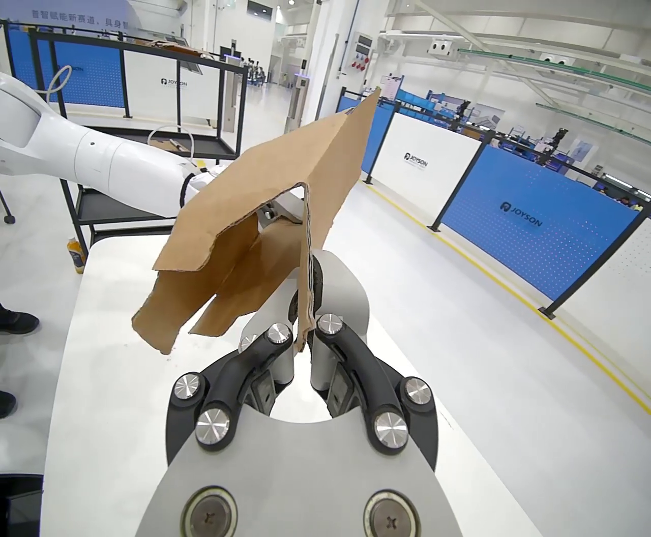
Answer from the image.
**Question:** Tell me the distance from the viewpoint to the black metal rack at (211, 146).
**Answer:** 1.30 m

**Question:** Depth to pixel (408, 69), please.
**Answer:** 4.81 m

**Question:** What's the z-distance of pixel (411, 28) from the camera?
**Answer:** 4.41 m

**Question:** Which one is less deep in the scene, pixel (402, 141) or pixel (283, 108)?
**Answer:** Pixel (402, 141)

